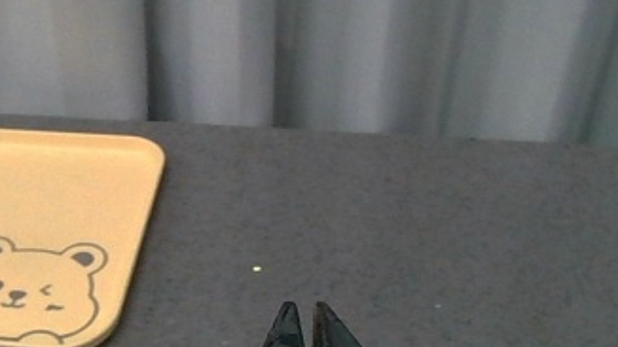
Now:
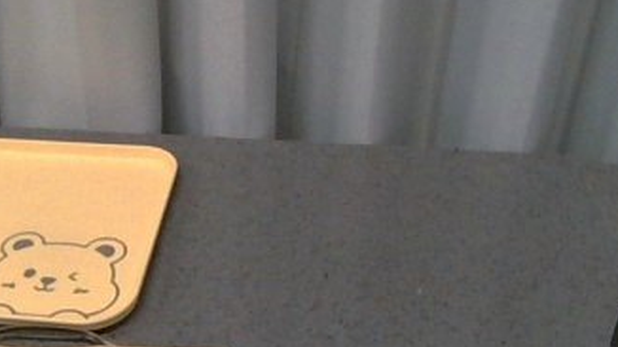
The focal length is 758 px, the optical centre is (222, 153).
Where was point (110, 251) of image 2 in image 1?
[89, 259]
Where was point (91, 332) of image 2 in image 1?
out of view
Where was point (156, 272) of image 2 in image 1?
[140, 283]
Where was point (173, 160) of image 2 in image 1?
[159, 152]
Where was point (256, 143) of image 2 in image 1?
[253, 131]
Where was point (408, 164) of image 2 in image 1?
[419, 155]
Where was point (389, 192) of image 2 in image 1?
[400, 188]
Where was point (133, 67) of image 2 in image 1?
[115, 48]
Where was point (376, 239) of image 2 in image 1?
[387, 244]
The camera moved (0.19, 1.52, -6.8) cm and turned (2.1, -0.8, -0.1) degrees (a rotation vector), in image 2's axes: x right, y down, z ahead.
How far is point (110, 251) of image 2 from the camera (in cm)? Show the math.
Match in image 1: (89, 259)
Lens distortion: small
Without the rotation = (89, 259) rotated by (-2.1, 0.8, 0.1) degrees = (99, 287)
Shift in y = 287 - 251 = 36 px
Pixels from centre = 287 - 153 = 134 px
Depth = (focal length * move down - pixels from centre * move ahead) / shift = (758 * 1.52 - 134 * (-6.8)) / 36 = (1152.16 - (-911.2)) / 36 = 2063.36 / 36 = 57.3 cm
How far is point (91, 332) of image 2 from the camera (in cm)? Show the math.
Match in image 1: out of view, so can't triangulate
Estimated depth ≈ 48.6 cm
